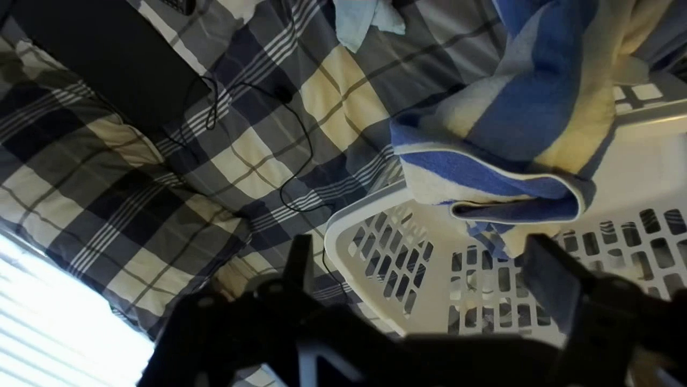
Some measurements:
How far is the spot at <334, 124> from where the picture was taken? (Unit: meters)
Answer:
Somewhere near 0.76 meters.
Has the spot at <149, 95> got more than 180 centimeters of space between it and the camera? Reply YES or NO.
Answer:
NO
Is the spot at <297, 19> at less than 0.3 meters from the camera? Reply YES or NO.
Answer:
NO
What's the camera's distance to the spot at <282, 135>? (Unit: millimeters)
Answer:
It's about 813 millimeters away.
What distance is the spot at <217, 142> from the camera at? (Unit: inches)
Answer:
Roughly 34 inches.
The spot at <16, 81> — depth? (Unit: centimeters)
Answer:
Roughly 84 centimeters.
